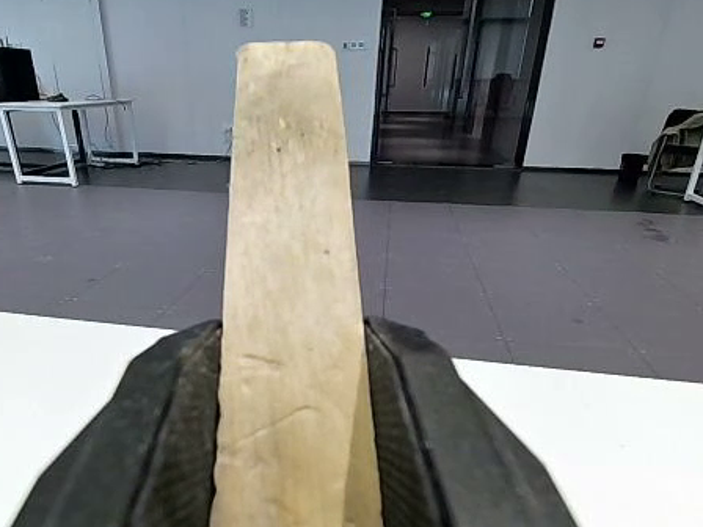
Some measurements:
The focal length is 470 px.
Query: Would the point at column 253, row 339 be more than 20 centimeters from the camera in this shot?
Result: no
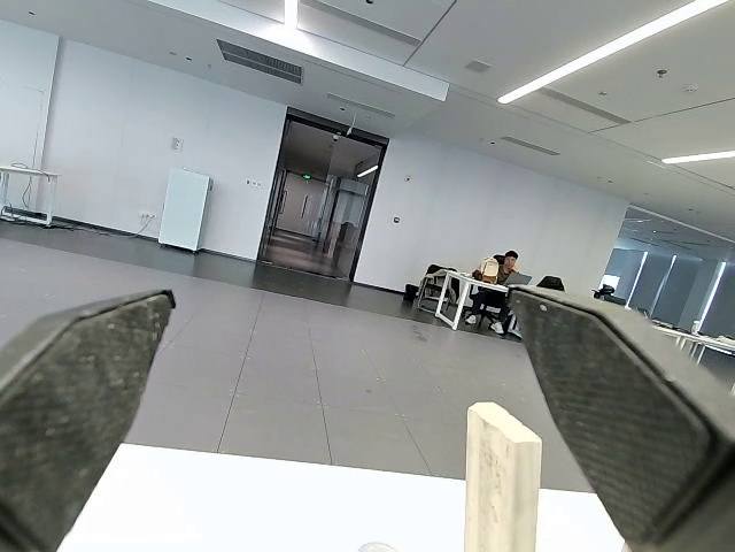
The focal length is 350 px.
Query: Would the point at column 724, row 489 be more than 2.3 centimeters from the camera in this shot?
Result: yes
